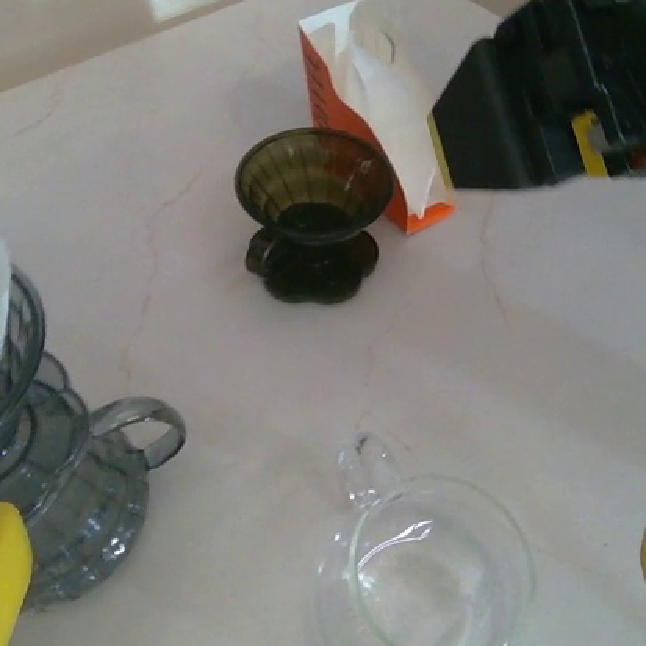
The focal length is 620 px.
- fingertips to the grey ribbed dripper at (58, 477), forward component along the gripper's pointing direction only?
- Approximately 0.143 m.
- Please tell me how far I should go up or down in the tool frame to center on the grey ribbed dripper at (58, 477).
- 0.117 m down.
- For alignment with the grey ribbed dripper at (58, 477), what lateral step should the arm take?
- 0.122 m left.
